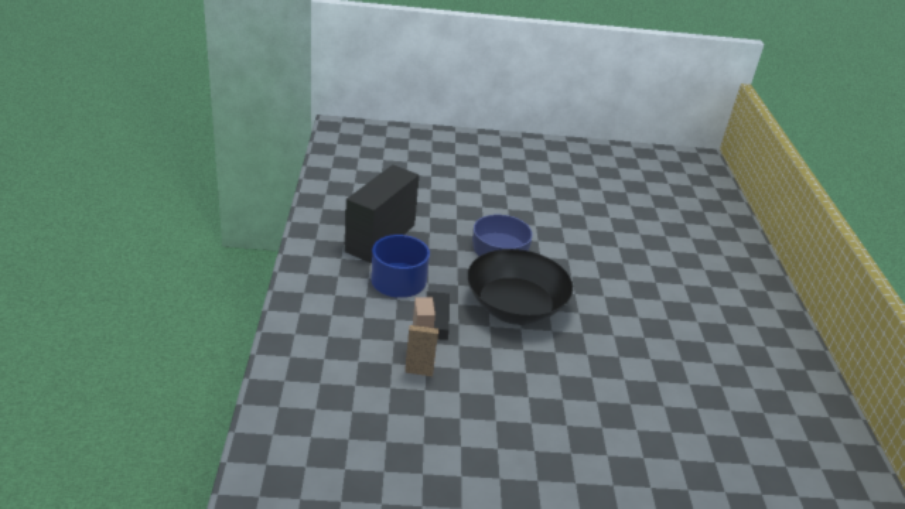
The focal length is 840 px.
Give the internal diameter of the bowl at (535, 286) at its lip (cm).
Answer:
15.1 cm
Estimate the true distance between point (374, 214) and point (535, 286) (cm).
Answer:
26.2 cm
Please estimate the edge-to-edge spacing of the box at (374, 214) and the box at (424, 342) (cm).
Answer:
22.8 cm
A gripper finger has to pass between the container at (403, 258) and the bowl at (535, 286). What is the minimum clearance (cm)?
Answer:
5.8 cm
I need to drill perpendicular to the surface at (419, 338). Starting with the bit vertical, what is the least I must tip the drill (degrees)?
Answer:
89°
